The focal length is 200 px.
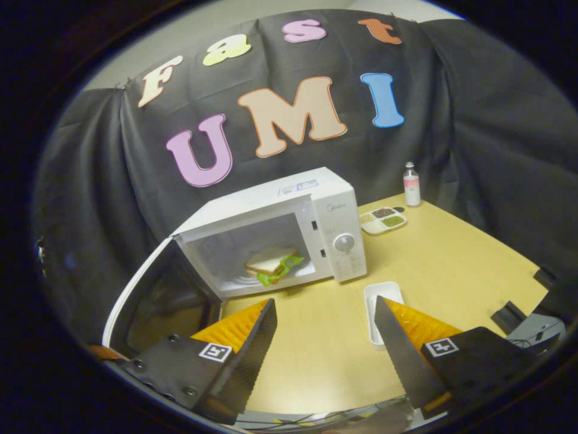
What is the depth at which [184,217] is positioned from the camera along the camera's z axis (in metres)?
0.801

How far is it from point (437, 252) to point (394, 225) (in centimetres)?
19.2

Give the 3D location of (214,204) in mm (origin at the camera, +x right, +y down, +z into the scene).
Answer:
(-236, -46, 569)

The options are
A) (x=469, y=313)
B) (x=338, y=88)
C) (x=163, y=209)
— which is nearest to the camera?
(x=469, y=313)

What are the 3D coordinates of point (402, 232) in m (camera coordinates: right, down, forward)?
(0.347, 0.053, 0.515)

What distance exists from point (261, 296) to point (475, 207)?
40.78 inches

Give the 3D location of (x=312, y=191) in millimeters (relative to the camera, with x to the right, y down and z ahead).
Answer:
(46, -56, 373)

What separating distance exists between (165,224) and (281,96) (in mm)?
819

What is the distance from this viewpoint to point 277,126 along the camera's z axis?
64.8cm

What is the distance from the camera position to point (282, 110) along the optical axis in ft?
2.029

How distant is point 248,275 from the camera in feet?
1.617

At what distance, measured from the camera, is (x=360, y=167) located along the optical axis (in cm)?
71.9

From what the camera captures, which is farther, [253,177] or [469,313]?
[253,177]

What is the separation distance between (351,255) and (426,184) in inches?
27.03

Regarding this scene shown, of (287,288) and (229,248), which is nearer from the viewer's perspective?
(287,288)

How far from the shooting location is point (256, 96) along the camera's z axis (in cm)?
59.2

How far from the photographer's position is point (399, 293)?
0.294m

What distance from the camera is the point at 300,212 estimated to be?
378 millimetres

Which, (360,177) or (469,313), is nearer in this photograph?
(469,313)

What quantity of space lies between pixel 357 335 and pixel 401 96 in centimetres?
96.6

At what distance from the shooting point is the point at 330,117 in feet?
2.070

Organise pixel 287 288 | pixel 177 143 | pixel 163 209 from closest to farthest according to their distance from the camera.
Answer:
pixel 287 288
pixel 177 143
pixel 163 209

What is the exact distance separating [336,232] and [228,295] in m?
0.351
